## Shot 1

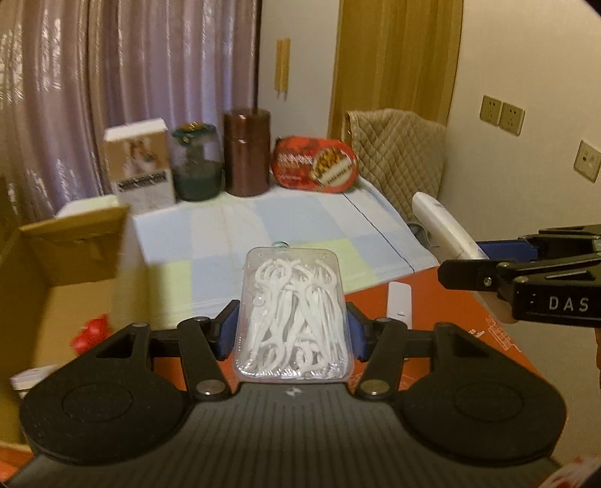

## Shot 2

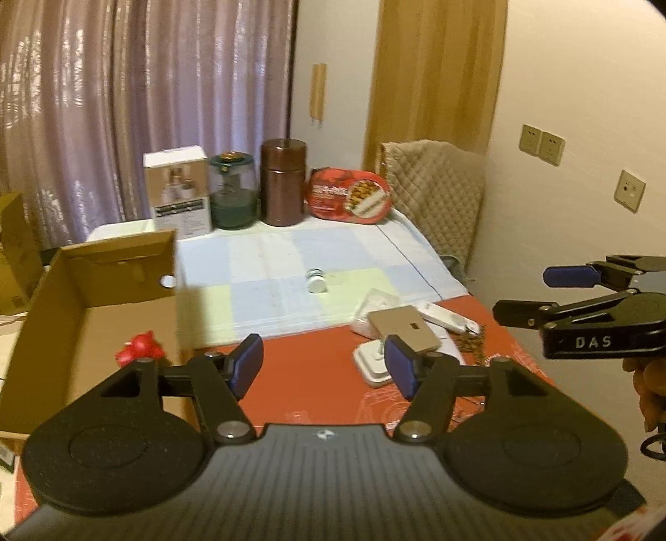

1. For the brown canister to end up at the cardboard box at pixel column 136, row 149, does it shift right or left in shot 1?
left
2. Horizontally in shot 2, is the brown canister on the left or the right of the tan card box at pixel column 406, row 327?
left
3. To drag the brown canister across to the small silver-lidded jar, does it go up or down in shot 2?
down
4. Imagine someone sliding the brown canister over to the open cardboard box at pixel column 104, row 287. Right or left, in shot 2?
left
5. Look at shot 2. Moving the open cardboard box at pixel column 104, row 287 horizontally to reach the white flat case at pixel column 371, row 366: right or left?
right
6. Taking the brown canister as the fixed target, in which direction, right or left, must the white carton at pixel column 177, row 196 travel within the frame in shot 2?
right
